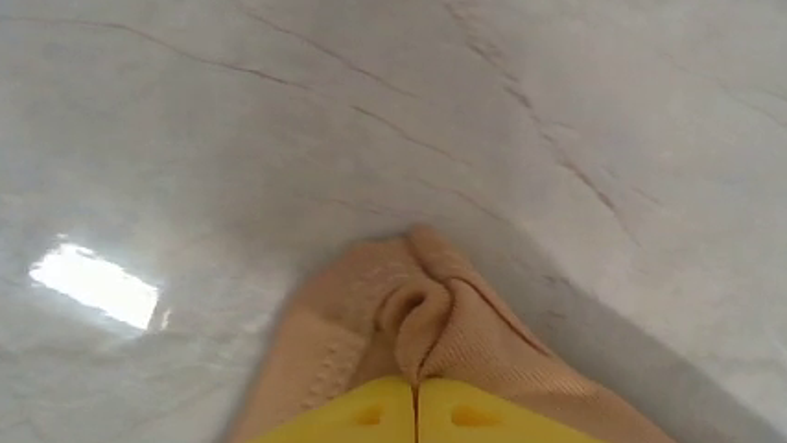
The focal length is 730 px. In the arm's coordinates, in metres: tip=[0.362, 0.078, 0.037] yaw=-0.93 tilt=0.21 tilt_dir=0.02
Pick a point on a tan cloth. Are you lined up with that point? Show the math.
Tan cloth: at (404, 305)
Where the gripper would land: (407, 369)
Offset right in the picture ≈ 0.000 m
Offset up in the picture ≈ 0.007 m
Picture right, in the arm's axes = (cos(yaw), sin(yaw)) = (cos(-0.93), sin(-0.93)) = (0.598, -0.802)
Picture up, in the arm's axes = (-sin(yaw), cos(yaw)) = (0.802, 0.598)
Move = offset right × picture right + offset up × picture up = 0.000 × (0.598, -0.802) + 0.007 × (0.802, 0.598) = (0.006, 0.004) m
New position = tip + move = (0.362, 0.078) + (0.006, 0.004) = (0.368, 0.082) m
Distance to move = √(0.006² + 0.004²) = 0.007 m
Lined up (within 0.02 m)? 0.007 < 0.02, so yes
